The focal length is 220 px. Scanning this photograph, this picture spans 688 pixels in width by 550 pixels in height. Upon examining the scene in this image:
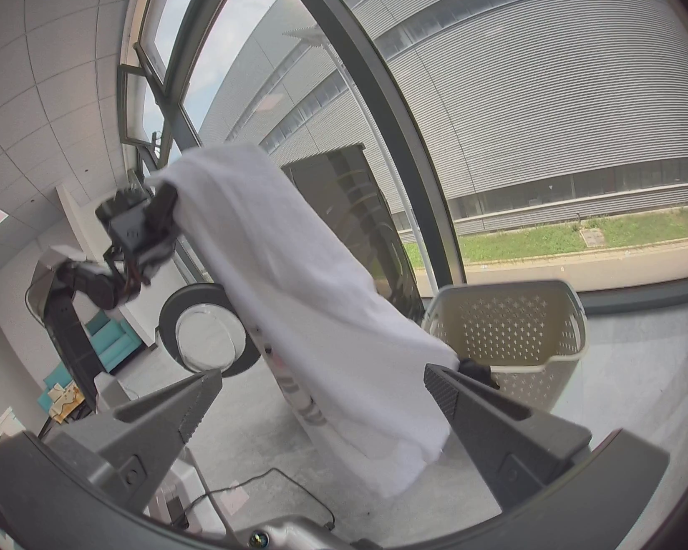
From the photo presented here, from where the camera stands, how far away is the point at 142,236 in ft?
0.479

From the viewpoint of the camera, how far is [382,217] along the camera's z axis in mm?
576

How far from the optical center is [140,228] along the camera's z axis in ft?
0.477

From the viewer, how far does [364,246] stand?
0.517 metres

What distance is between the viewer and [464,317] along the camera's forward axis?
493mm

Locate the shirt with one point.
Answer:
(297, 291)

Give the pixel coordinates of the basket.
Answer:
(515, 324)
